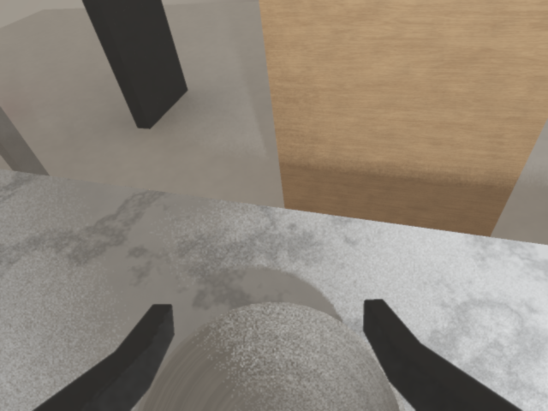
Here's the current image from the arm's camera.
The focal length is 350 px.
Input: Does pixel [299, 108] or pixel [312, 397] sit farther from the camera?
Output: pixel [299, 108]
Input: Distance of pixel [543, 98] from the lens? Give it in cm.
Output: 88.4 cm
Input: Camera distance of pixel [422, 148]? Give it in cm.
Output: 108.0 cm
